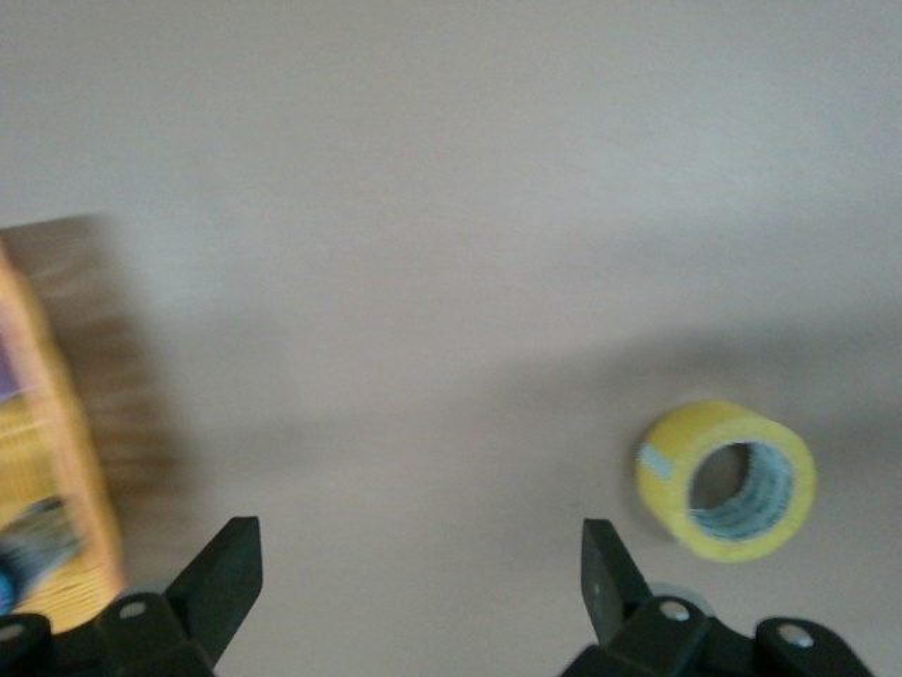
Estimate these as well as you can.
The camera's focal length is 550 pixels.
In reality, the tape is 12.2 centimeters wide.
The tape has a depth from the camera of 39.7 centimeters.
